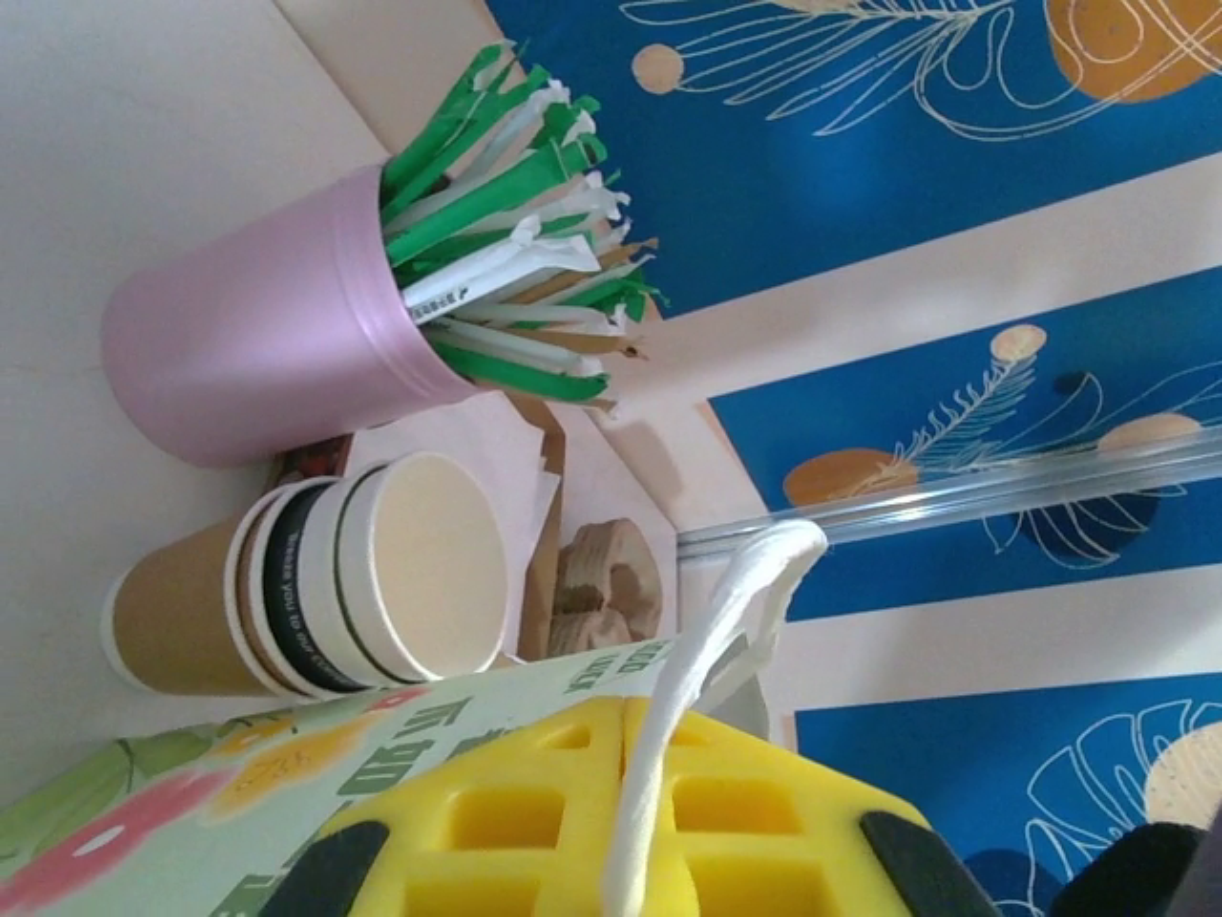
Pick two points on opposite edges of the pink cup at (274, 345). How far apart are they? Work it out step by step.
True size: about 9.5 cm
Endpoints: (227, 235), (315, 440)
Apparent size = sqrt((315 - 227)^2 + (440 - 235)^2) = 223 px
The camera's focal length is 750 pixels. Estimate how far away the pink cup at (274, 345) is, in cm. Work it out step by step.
Distance = focal length * true size / apparent size = 750 * 9.5 / 223 = 32.0 cm
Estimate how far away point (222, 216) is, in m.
0.411
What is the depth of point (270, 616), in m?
0.256
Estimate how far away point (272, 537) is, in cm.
26.8
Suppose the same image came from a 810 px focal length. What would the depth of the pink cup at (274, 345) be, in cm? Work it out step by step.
Distance = focal length * true size / apparent size = 810 * 9.5 / 223 = 34.5 cm
